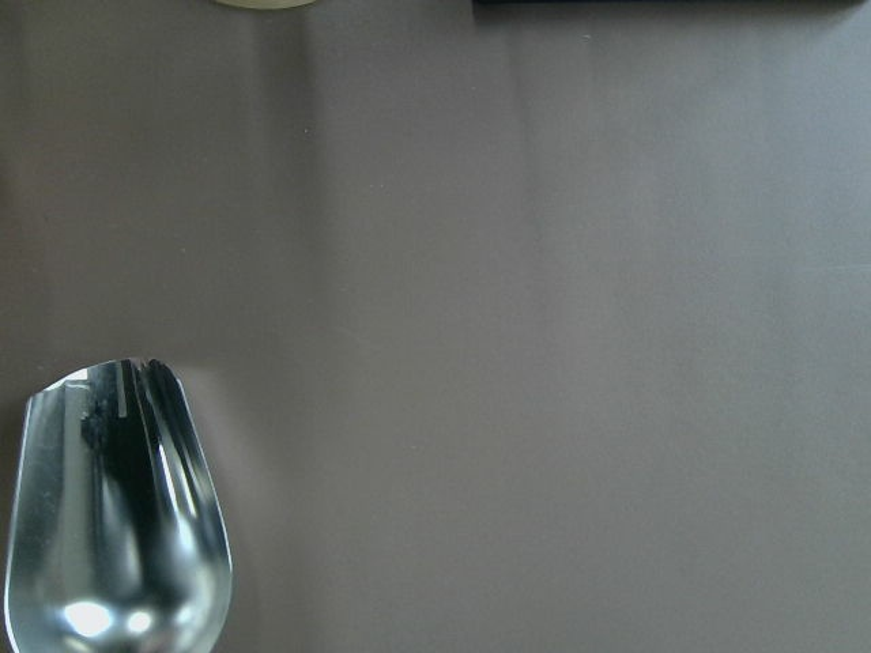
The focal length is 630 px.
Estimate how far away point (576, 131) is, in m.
0.312
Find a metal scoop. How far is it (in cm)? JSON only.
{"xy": [119, 567], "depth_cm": 27.7}
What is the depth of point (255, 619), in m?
0.308
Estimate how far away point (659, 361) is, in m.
0.315
